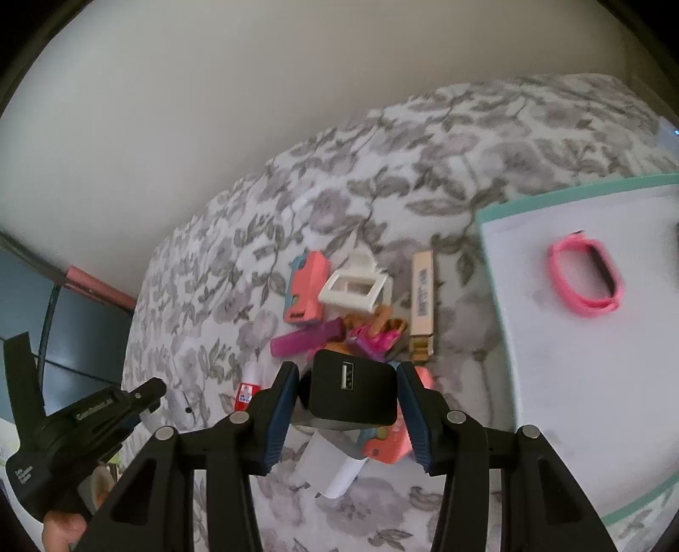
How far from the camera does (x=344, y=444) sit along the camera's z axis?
0.171 m

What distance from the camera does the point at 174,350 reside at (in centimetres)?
37.9

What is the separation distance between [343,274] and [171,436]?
0.178m

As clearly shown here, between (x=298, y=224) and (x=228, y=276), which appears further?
(x=228, y=276)

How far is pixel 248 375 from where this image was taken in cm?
25.4

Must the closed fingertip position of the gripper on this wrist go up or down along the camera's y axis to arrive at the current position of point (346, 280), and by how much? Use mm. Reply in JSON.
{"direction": "up", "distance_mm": 52}

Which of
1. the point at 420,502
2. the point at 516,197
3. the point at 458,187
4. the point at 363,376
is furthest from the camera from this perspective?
the point at 458,187

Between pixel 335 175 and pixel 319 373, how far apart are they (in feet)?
0.899

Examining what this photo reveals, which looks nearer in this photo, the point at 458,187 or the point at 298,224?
the point at 458,187

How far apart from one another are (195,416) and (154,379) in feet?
0.469

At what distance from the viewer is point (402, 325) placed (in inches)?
7.18

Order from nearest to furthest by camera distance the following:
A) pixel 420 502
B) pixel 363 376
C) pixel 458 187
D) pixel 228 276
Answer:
1. pixel 363 376
2. pixel 420 502
3. pixel 458 187
4. pixel 228 276

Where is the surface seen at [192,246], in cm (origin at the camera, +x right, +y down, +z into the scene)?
(-32.7, -11.4, 48.5)

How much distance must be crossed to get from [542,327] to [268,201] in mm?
381

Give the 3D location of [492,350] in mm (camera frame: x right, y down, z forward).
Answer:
(102, 35, 157)

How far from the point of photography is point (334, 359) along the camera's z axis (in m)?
0.113

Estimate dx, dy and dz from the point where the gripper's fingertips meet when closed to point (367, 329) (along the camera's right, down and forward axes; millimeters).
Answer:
(15, -16, 51)

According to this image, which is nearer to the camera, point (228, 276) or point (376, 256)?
point (376, 256)

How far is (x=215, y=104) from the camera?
1.114ft

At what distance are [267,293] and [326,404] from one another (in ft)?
0.710

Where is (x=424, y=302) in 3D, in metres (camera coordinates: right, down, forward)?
(0.055, 0.002, 0.175)

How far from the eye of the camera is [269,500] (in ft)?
0.641

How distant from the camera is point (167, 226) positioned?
2.145 feet

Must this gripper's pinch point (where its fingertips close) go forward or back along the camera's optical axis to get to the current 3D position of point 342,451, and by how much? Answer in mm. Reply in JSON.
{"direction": "forward", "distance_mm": 30}

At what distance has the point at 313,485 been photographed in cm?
15.8

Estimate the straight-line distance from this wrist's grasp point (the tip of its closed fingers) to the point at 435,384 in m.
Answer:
0.079

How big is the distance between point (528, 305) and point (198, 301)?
436mm
